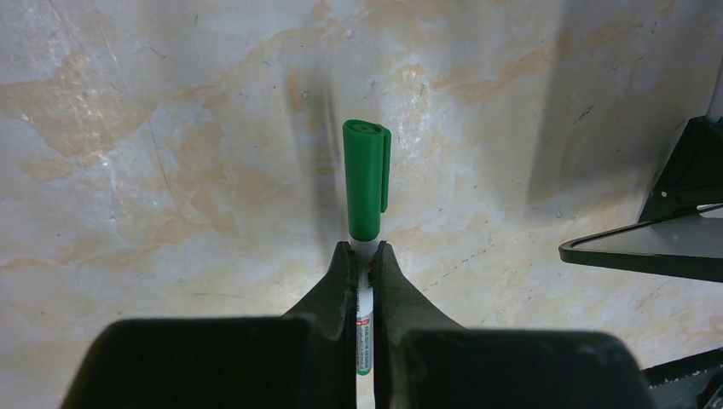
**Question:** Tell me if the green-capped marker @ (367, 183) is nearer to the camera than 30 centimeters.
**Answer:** Yes.

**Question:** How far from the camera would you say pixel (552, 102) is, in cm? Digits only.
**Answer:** 15.4

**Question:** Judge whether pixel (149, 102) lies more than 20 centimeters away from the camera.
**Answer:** No.

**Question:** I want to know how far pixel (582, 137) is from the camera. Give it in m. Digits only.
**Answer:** 0.168

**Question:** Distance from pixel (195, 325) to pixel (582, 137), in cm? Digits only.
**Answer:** 18.1

